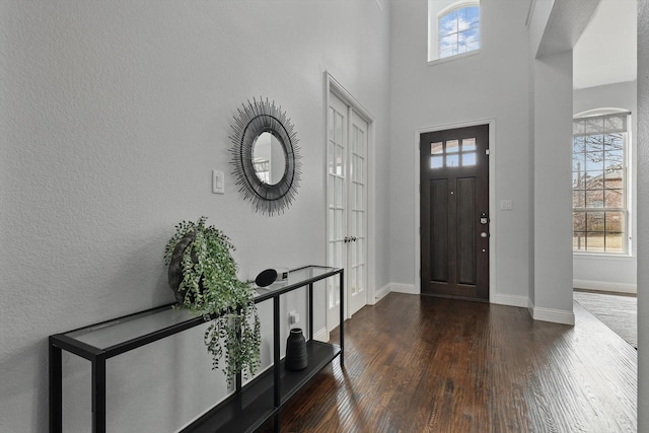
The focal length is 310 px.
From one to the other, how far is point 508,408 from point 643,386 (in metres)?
0.86

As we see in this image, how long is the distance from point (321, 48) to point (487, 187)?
2645 mm

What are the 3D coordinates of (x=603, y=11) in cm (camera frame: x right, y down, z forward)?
(303, -222, 334)

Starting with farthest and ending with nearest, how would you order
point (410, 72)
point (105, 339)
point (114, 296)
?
point (410, 72)
point (114, 296)
point (105, 339)

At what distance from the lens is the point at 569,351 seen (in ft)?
7.97

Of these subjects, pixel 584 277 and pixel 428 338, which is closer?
pixel 428 338

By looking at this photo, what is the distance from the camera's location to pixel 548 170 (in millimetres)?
3123

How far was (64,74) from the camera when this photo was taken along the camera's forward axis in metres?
1.00

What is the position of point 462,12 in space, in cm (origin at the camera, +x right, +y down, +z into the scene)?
(191, -281, 425)

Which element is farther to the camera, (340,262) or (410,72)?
(410,72)

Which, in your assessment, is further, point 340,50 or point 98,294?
point 340,50

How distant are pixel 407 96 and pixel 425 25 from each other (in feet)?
3.21

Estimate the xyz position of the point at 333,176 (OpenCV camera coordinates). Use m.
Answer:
(0.08, -0.37, 2.91)

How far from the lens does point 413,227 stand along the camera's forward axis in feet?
14.0

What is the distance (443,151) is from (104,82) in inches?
152

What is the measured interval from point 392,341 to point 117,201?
90.6 inches

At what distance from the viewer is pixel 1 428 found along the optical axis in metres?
0.86

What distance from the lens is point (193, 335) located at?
146 centimetres

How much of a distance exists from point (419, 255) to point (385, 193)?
97cm

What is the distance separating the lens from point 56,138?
3.20 ft

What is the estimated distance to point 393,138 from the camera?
443 cm

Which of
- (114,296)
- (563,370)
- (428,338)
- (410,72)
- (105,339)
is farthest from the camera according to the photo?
(410,72)

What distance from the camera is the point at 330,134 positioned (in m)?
2.85
